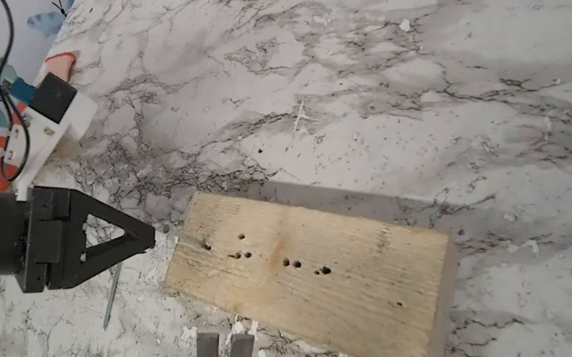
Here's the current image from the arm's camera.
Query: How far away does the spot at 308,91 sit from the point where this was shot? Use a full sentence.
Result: From the lens, the spot at 308,91 is about 0.417 metres away.
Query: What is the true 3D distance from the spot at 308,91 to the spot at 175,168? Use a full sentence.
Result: As the crow flies, the spot at 308,91 to the spot at 175,168 is 0.155 metres.
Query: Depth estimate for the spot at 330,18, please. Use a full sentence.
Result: The distance from the camera to the spot at 330,18 comes out to 0.438 metres.
